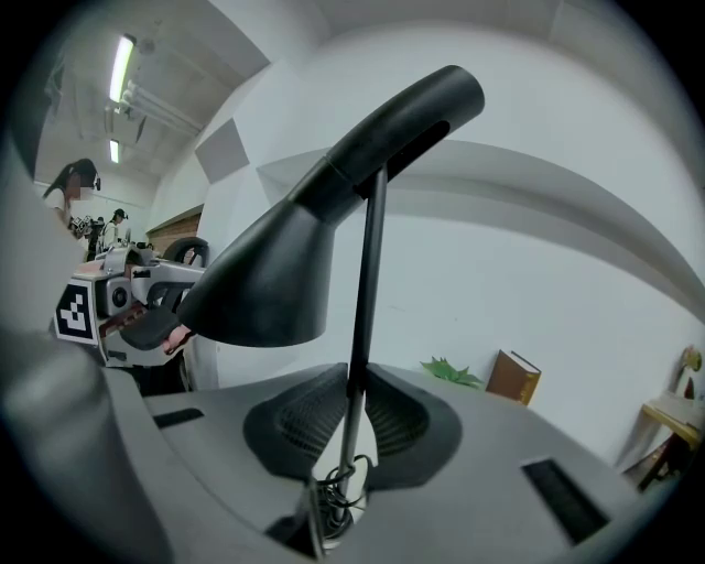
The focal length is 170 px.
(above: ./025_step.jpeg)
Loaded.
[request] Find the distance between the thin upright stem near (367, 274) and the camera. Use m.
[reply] Approx. 0.102 m
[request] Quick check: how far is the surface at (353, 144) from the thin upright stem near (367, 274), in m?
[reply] Approx. 0.077 m
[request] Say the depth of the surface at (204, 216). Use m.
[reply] Approx. 0.606 m
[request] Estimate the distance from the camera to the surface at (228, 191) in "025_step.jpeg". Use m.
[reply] Approx. 0.536 m
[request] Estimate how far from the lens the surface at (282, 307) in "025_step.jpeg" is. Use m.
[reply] Approx. 0.086 m
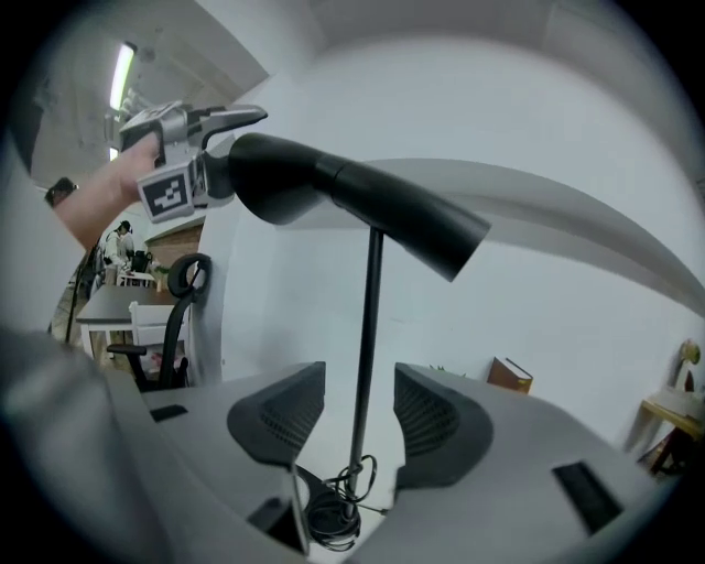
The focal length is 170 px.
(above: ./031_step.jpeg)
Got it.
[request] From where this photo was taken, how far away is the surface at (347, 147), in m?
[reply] Approx. 0.418 m
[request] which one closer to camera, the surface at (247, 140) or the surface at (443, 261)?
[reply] The surface at (443, 261)
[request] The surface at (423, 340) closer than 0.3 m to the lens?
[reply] No
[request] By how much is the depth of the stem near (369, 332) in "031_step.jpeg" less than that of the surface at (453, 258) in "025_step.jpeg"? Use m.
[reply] 0.309 m
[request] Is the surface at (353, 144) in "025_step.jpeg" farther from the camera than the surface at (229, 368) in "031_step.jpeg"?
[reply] No
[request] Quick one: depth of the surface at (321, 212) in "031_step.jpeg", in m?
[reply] Approx. 0.630 m
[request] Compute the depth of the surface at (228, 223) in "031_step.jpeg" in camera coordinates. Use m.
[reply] Approx. 0.556 m
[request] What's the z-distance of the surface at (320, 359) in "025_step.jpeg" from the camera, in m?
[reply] Approx. 0.550 m
